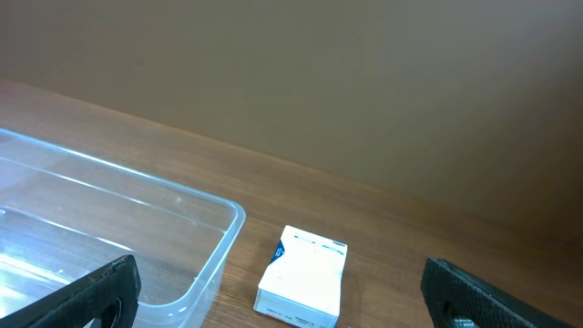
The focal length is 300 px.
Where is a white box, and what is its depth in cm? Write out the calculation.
Pixel: (298, 294)
Edge pixels: (267, 267), (340, 291)
Apparent size = √((340 - 267)² + (291 - 267)²) = 77 px
Real size ≈ 7.6 cm
Depth = focal length · real size / apparent size = 300 · 7.6 / 77 = 29.6 cm
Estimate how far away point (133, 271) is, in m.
0.090
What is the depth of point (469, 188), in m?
0.587
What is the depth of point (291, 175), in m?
0.584
